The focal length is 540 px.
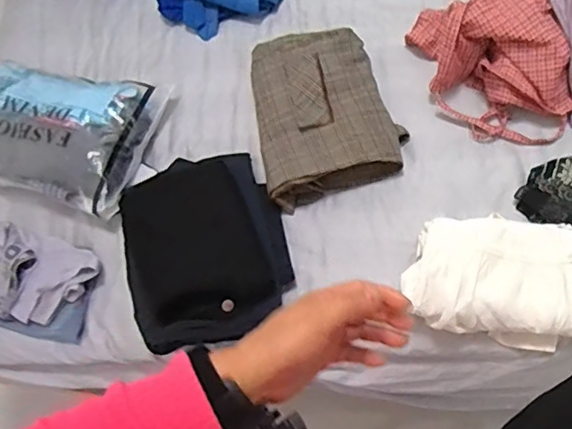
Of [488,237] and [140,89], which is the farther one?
[140,89]

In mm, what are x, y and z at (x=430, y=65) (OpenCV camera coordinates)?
(259, -261, 952)

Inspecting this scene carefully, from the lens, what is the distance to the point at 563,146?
0.828m

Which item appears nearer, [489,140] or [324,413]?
[489,140]

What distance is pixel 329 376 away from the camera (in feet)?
2.771

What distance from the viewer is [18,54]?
1169 millimetres

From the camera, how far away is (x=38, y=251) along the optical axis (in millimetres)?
918

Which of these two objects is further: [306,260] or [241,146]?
[241,146]

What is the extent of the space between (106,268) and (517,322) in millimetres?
635

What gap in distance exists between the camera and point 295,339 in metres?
0.381

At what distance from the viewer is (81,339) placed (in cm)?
88.7

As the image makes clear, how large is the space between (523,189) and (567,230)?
0.107 meters

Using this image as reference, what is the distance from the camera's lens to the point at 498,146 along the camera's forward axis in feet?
2.823

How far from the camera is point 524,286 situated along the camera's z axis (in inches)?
27.21

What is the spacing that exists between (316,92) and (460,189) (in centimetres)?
27.9

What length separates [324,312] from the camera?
1.270ft

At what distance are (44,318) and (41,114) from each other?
0.323 m

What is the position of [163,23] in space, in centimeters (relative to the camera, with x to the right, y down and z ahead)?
(-21.1, -34.7, 111.2)

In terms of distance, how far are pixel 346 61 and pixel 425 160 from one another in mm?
205

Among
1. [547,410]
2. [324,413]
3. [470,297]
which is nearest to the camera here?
[547,410]

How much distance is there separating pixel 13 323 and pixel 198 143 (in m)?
0.399

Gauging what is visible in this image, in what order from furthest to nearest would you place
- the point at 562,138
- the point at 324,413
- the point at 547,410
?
the point at 324,413 → the point at 562,138 → the point at 547,410

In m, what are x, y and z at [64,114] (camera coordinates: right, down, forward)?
(-0.333, -0.151, 0.962)
